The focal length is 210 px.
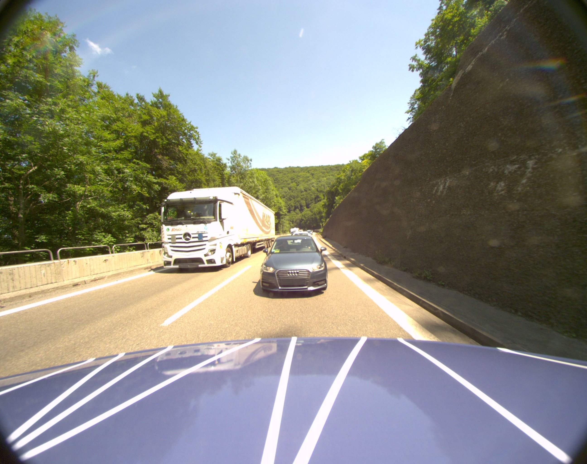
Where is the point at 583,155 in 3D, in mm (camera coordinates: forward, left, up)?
(2731, -3834, 1046)

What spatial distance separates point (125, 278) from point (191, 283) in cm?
349

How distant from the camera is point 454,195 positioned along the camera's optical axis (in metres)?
5.01

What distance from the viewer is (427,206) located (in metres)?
5.97

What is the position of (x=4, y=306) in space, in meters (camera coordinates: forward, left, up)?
(5.03, 7.08, -1.77)

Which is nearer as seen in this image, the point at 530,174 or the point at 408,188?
the point at 530,174

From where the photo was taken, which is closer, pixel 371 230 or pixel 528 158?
pixel 528 158

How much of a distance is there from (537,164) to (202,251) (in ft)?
30.4

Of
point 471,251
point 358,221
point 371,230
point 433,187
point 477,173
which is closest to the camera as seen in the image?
point 471,251

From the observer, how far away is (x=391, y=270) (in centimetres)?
696

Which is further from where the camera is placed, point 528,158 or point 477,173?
point 477,173

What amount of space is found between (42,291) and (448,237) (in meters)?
11.4

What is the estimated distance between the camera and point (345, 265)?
373 inches

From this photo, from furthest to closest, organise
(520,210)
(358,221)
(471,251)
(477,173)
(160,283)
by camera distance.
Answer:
1. (358,221)
2. (160,283)
3. (477,173)
4. (471,251)
5. (520,210)

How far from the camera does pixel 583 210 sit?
2.59 m

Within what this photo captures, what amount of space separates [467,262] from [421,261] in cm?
159

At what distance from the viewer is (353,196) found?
56.6ft

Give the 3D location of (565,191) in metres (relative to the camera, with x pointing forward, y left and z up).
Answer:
(2.83, -3.72, 0.59)

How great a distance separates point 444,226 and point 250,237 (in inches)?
420

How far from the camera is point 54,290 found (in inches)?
248

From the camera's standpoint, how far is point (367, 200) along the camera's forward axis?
12.4 meters

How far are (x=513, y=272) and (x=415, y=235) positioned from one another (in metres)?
3.04

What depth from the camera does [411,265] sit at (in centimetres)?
603
